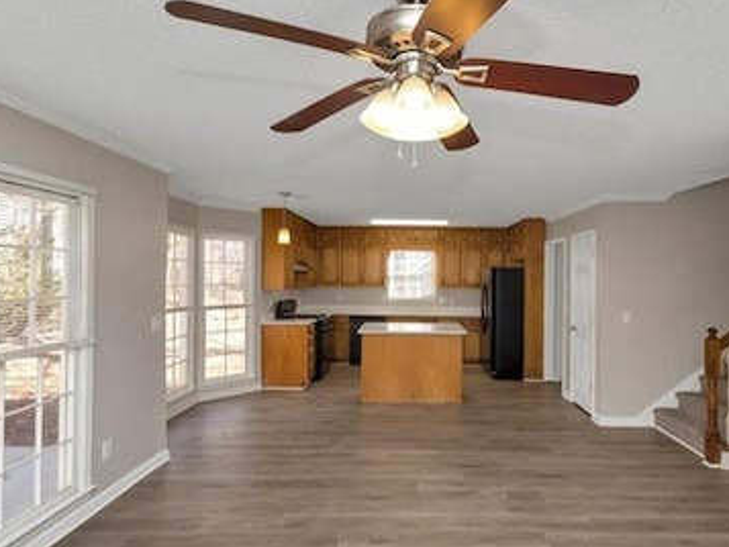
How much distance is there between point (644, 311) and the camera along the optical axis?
5077 mm

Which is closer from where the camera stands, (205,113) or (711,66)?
(711,66)

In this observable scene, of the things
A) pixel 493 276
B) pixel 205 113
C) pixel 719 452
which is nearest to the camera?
pixel 205 113

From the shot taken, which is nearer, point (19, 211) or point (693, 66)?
point (693, 66)

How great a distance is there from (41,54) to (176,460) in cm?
331

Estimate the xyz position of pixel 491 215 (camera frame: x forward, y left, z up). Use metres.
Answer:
(6.94, -1.71, 0.77)

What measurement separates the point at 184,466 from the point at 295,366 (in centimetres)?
273

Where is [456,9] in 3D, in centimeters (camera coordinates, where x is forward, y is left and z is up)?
(106, -19, 54)

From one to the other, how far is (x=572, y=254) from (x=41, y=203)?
526 centimetres

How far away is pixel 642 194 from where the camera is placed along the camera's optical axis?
195 inches

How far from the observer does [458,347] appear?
6257 millimetres

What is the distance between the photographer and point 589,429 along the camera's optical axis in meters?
5.04

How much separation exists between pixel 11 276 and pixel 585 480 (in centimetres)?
377

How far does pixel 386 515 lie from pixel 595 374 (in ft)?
9.79

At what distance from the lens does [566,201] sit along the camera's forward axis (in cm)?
553

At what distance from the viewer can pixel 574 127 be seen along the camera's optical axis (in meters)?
2.86

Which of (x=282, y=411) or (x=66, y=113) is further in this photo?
(x=282, y=411)

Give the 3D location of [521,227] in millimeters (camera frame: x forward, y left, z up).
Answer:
(7426, -2277, 657)

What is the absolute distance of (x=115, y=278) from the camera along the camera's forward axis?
389cm

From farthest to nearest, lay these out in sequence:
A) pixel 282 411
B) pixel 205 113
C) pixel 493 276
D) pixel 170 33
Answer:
pixel 493 276, pixel 282 411, pixel 205 113, pixel 170 33

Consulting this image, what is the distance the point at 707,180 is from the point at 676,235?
35.0 inches

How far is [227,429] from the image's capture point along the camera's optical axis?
214 inches

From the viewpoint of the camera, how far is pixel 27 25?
2.03m
